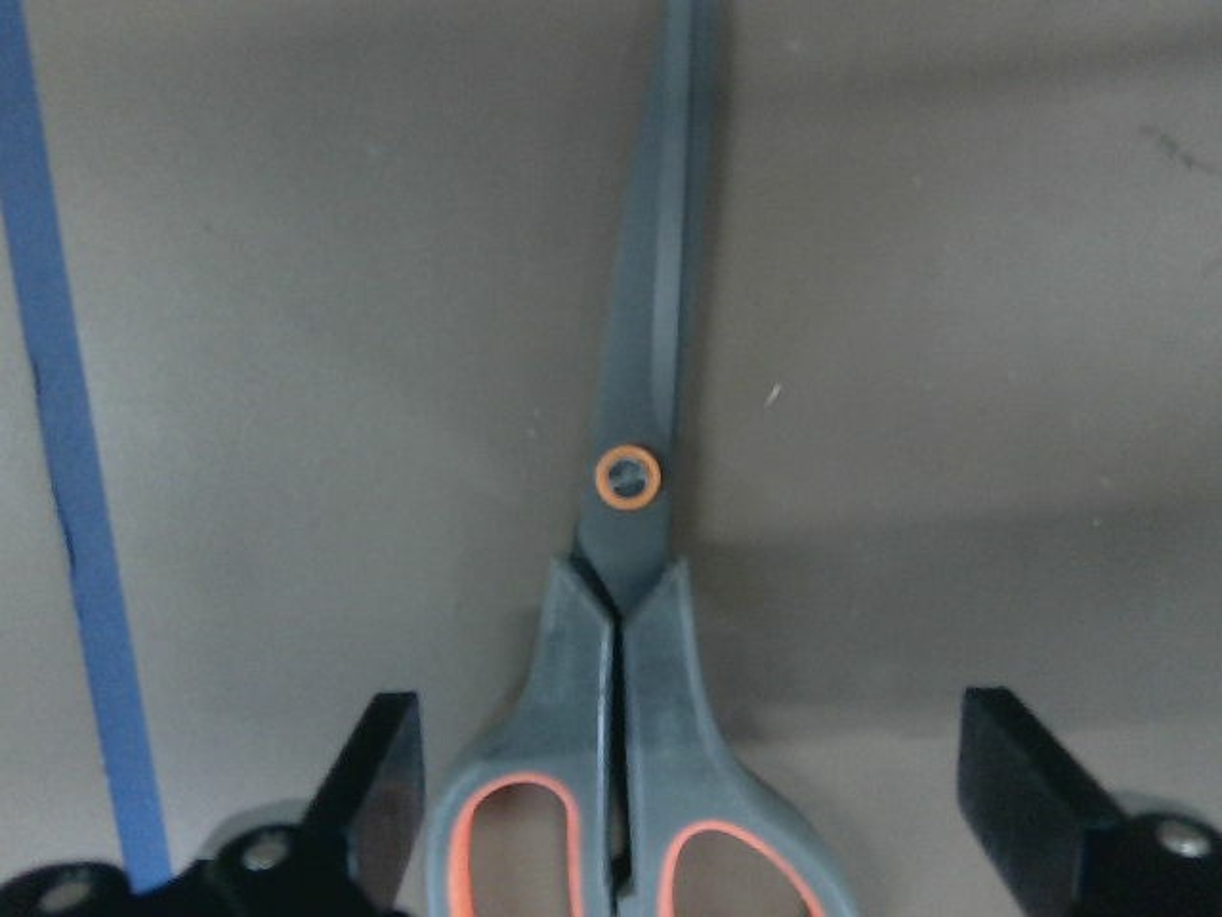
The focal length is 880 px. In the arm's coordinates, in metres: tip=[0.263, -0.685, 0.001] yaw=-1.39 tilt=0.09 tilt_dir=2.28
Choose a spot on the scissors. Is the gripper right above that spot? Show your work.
Scissors: pixel (613, 715)
Spot straight below the gripper: (684, 777)
Error right in the image ~ -0.012 m
Error up in the image ~ 0.012 m
Image right, in the arm's axes = (cos(yaw), sin(yaw)) = (cos(-1.39), sin(-1.39)) = (0.180, -0.984)
Image up, in the arm's axes = (-sin(yaw), cos(yaw)) = (0.984, 0.180)
Move = error right * image right + error up * image up = -0.012 * (0.180, -0.984) + 0.012 * (0.984, 0.180) = (0.010, 0.014) m
Goal = tip + move = (0.263, -0.685) + (0.010, 0.014) = (0.273, -0.671) m
Length of the move = sqrt(0.010**2 + 0.014**2) = 0.017 m
Lined up (within 0.02 m)? 0.017 < 0.02, so yes
